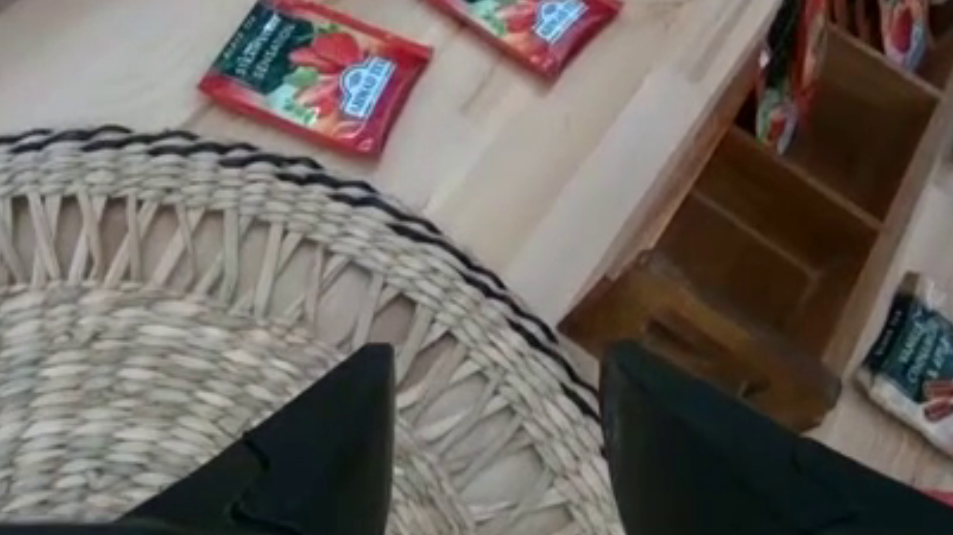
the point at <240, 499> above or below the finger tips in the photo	Below.
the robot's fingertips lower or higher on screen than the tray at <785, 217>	Lower.
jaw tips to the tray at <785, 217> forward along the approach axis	17.8 cm.
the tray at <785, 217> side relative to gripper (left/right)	Right.
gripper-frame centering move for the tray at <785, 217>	Right by 12.2 cm; down by 3.3 cm.
